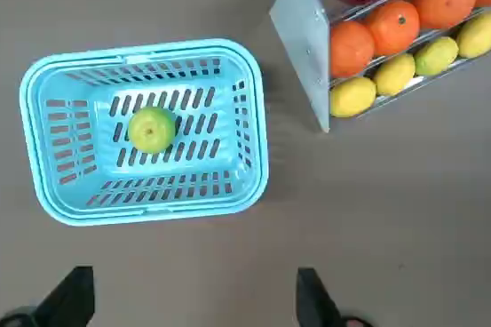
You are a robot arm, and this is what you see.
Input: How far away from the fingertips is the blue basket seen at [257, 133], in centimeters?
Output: 32.2
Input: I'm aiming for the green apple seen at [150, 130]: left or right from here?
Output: left
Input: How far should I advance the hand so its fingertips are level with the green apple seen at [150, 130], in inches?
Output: 16.7
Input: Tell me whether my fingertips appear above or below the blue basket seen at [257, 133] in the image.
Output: below
